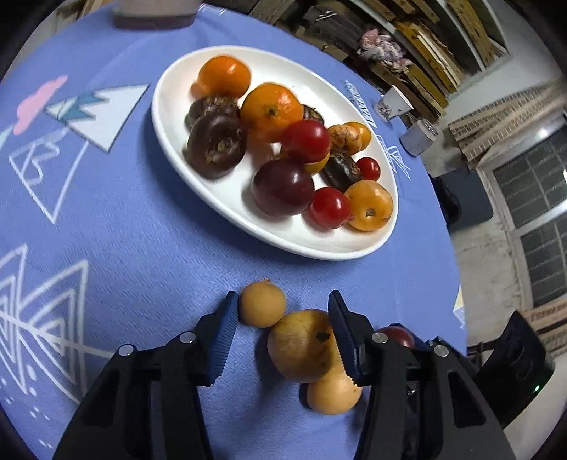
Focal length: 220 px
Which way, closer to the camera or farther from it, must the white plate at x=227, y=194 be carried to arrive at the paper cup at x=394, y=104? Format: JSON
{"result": "farther"}
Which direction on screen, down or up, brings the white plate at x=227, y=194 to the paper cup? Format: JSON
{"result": "up"}
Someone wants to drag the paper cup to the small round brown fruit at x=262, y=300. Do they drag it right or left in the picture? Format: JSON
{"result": "left"}
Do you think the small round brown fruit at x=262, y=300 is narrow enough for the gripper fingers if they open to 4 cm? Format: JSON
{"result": true}
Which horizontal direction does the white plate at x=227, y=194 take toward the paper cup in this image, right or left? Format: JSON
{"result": "right"}
